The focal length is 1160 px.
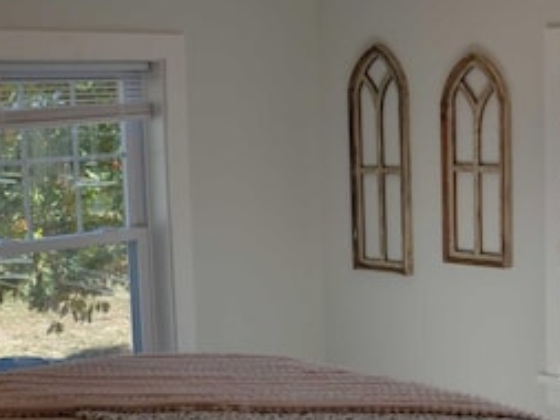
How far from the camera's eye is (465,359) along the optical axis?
447 centimetres

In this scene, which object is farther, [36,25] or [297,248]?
[297,248]

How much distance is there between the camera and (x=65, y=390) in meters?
3.07

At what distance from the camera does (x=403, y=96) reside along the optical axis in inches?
178

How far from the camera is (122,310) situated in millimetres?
4545

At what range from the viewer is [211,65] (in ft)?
14.9

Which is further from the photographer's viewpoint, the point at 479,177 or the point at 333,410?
the point at 479,177

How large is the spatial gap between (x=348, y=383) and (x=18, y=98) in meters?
1.72

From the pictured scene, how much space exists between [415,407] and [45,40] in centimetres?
197

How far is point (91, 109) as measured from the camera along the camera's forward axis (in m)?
4.28

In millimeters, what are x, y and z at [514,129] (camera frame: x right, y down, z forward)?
(851, -295, 4159)

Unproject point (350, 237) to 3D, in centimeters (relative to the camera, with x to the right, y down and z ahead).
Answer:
(30, 12, 484)

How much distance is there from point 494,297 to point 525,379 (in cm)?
33

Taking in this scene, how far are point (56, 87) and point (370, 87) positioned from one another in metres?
1.24

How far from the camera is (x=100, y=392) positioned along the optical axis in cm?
302

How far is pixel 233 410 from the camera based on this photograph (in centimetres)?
283

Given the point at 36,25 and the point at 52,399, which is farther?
the point at 36,25

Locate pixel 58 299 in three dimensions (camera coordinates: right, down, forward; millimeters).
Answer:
(-793, 326, 4339)

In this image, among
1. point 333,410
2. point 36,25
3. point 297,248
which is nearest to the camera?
point 333,410

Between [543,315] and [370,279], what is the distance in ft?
2.83

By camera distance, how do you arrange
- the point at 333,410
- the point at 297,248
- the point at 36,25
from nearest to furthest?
the point at 333,410
the point at 36,25
the point at 297,248

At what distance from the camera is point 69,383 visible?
124 inches

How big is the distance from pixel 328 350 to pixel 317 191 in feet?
2.29
